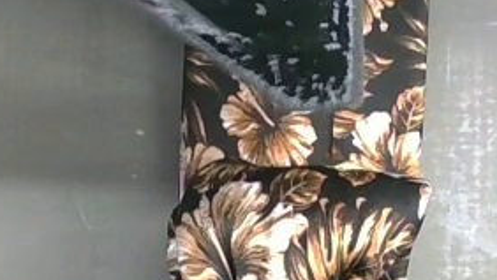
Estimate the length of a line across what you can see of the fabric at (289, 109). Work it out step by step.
Real size ~ 4.8 cm
Opposite edges: (183, 100), (422, 122)
Size in the image = sqrt((422 - 183)**2 + (122 - 100)**2) = 240 px
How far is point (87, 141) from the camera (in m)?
0.16
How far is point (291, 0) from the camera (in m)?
0.09
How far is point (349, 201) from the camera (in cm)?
11.8
